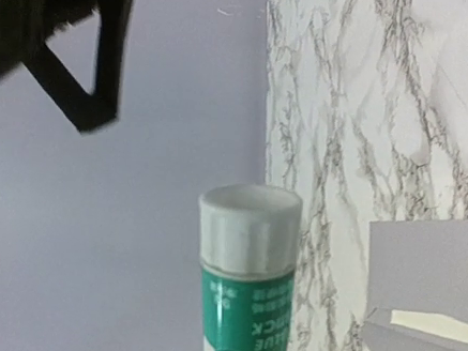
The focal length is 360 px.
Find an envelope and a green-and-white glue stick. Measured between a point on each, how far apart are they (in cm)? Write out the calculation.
Envelope: at (462, 324), depth ≈ 24.8 cm
Green-and-white glue stick: at (250, 222), depth ≈ 5.9 cm
Gap in the image plane ≈ 20.6 cm
Depth gap = 24.8 - 5.9 = 18.9 cm
Straight-line distance = sqrt(gap in the image plane^2 + depth gap^2) = sqrt(20.6^2 + 18.9^2) = 28.0 cm
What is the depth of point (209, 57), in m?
0.681
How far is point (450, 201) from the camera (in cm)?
27.4
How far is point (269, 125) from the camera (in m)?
0.660
